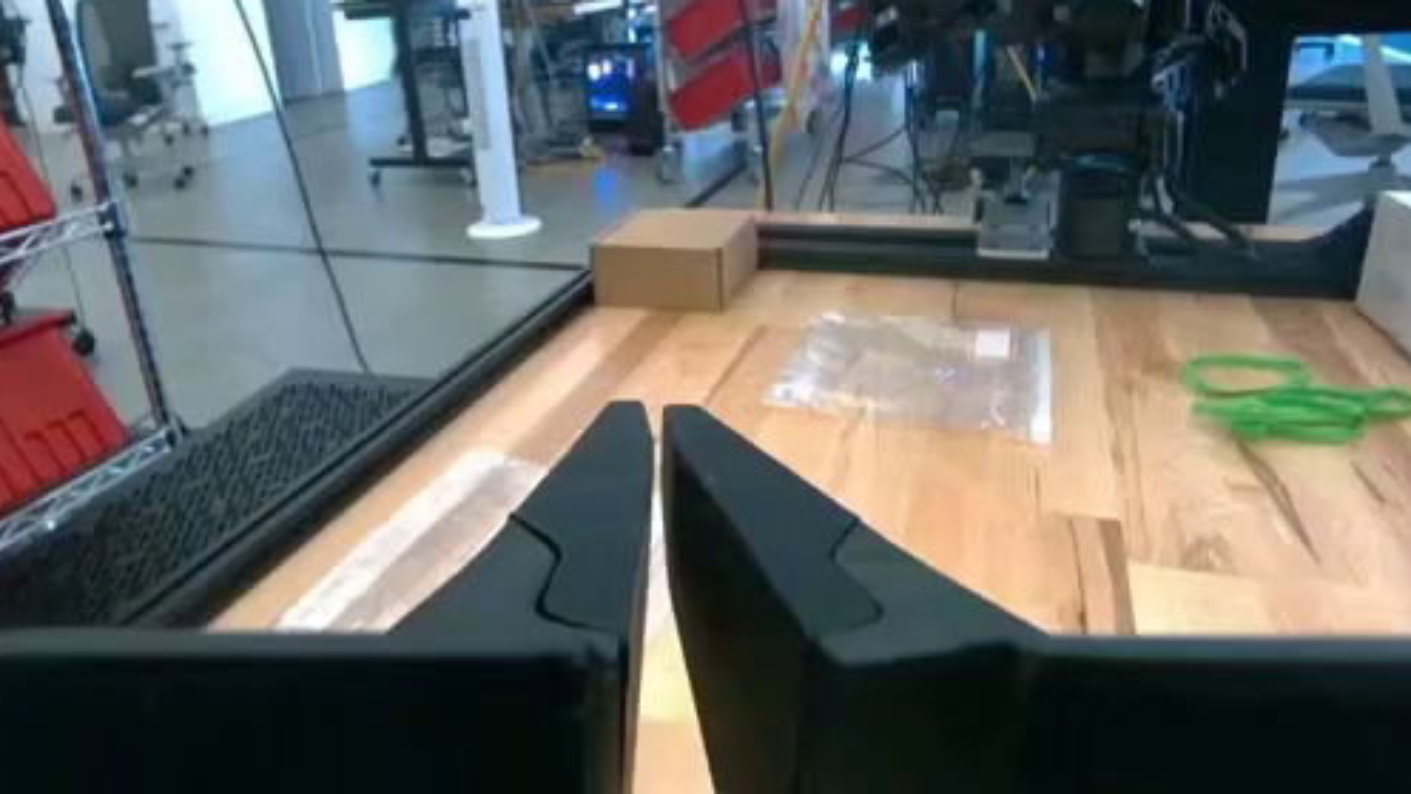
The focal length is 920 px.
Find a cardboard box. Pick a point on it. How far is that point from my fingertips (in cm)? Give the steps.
Where the fingertips would meet: at (664, 451), depth ≈ 11.0 cm
Cardboard box: at (675, 257), depth ≈ 69.8 cm
Forward = object depth - fingertip depth = 69.8 - 11.0 = 58.8 cm
Right of the fingertips ≈ 6.3 cm
Down from the fingertips ≈ -4.4 cm
Straight-line distance = √(forward² + right² + down²) = √(58.8² + 6.3² + (-4.4)²) = 59.3 cm
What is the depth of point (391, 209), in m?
4.231
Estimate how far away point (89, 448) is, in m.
1.229
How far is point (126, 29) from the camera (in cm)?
518.2
